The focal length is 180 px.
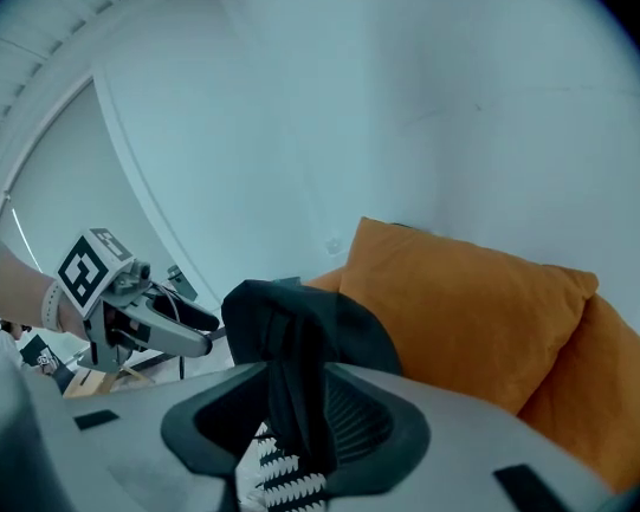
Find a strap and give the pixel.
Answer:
(297, 401)

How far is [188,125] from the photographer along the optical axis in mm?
720

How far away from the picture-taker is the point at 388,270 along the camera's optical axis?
363 millimetres

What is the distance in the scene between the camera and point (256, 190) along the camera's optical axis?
37.71 inches

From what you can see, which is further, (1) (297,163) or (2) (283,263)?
(2) (283,263)

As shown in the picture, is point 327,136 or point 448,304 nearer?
point 448,304

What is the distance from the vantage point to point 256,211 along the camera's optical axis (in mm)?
998

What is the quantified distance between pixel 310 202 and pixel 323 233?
0.682 ft

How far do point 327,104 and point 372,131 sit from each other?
0.27 meters

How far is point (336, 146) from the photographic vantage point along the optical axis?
672 mm

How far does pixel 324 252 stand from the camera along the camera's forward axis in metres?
1.18

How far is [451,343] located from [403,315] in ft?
0.32

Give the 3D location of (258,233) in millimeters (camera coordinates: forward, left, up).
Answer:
(1049, 374, 141)

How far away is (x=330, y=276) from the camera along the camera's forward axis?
636 mm

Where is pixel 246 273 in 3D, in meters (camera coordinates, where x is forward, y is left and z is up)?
(1.120, 0.487, -0.116)

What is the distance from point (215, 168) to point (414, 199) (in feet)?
3.22

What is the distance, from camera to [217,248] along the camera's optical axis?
3.313 ft

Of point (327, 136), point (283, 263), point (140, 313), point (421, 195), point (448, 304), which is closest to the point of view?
point (140, 313)
